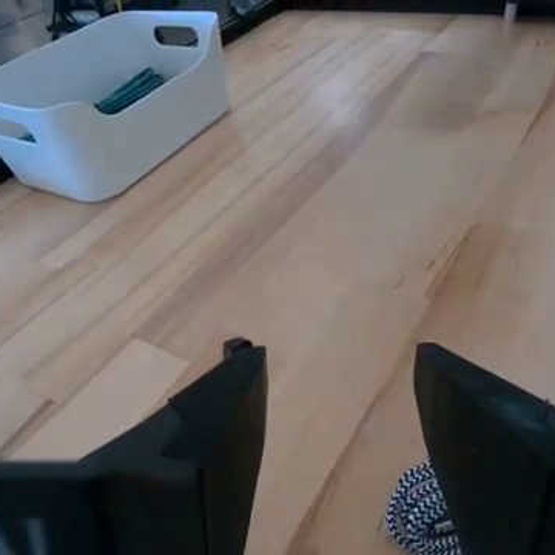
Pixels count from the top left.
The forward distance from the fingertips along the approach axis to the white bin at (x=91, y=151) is 282 mm.
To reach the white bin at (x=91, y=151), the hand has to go left.
